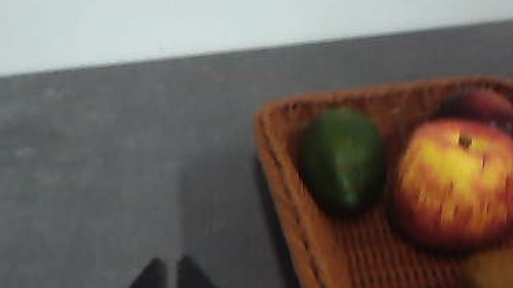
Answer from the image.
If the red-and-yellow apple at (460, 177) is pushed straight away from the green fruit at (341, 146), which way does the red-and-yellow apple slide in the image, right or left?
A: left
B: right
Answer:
B
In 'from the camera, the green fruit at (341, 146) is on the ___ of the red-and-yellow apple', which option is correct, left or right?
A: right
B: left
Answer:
B
